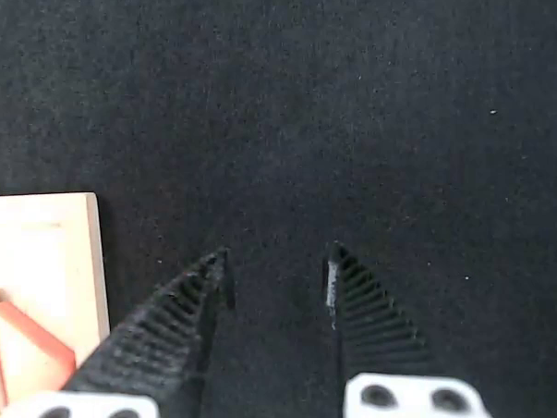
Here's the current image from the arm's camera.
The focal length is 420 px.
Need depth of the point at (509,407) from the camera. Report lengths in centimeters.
16.3 centimeters.
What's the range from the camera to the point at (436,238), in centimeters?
15.7 centimeters.
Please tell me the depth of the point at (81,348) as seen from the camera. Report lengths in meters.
0.155 meters.
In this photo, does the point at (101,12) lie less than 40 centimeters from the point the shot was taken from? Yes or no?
Yes.
